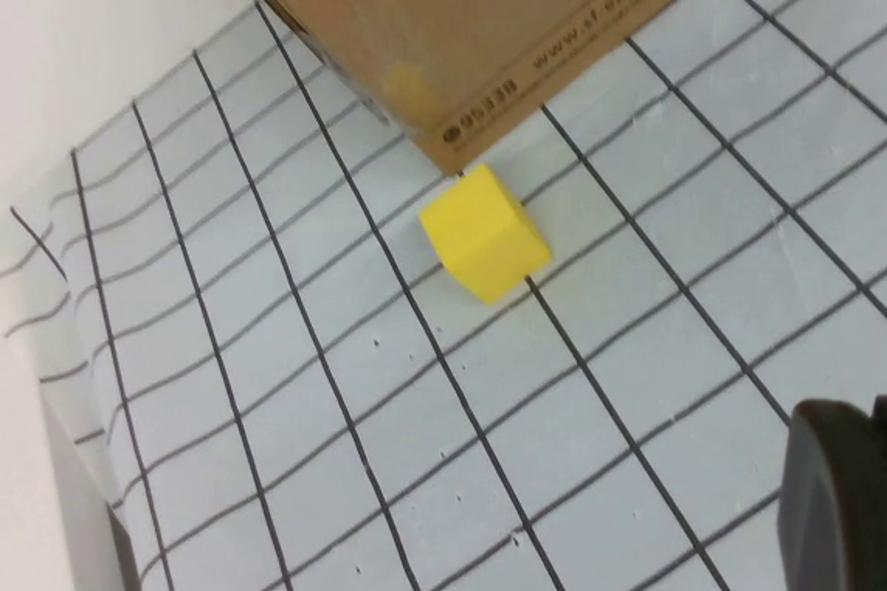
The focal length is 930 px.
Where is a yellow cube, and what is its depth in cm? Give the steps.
Position in the image: (481, 230)
Opposite edges: (448, 190), (517, 282)
Size in pixels = sqrt((517 - 448)^2 + (282 - 190)^2) = 115 px
Physical size ≈ 4.8 cm
Distance from the camera = focal length * physical size / size in pixels = 930 * 4.8 / 115 = 38.8 cm
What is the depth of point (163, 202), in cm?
52.0
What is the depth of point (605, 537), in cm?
32.9
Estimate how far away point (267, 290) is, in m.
0.455
